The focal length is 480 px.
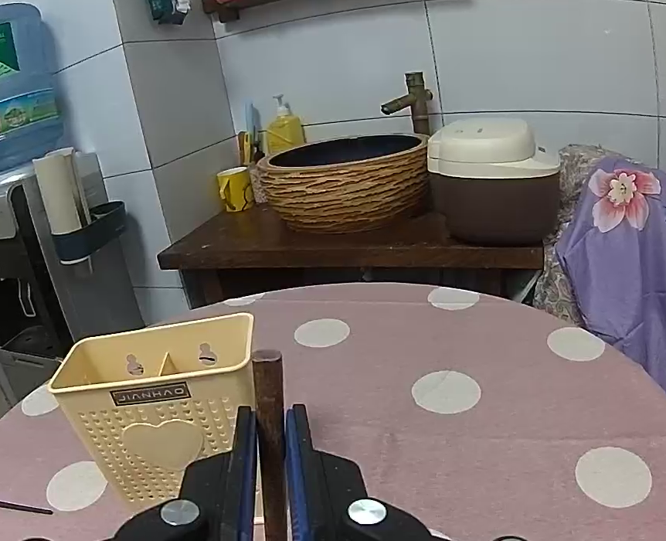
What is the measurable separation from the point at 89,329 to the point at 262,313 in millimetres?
581

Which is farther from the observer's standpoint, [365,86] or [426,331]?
[365,86]

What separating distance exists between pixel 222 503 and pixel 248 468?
1.2 centimetres

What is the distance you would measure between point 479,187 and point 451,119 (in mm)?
506

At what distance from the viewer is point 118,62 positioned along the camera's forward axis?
90.0 cm

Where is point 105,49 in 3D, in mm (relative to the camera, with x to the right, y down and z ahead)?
(-489, -505, 892)

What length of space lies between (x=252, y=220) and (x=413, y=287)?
56.0 cm

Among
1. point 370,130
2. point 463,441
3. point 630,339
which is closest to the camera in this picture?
point 463,441

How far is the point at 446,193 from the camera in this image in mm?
771

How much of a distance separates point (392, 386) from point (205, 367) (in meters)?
0.213

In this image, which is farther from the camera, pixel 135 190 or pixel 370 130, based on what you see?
pixel 370 130

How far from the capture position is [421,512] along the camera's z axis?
0.327m

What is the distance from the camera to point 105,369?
1.097ft

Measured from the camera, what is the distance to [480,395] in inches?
17.52

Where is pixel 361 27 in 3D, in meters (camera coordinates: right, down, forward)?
(0.090, -0.625, 1.113)

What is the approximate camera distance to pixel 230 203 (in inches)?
47.99

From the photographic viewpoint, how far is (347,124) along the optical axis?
4.054 ft

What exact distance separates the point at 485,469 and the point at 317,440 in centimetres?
15.7

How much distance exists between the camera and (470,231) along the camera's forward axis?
782 millimetres

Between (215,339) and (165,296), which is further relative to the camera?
(165,296)

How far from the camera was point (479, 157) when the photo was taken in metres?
0.708

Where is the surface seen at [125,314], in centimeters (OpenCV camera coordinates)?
(-53.1, 11.1, 113.7)

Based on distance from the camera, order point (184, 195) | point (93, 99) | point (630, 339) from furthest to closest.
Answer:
1. point (184, 195)
2. point (93, 99)
3. point (630, 339)
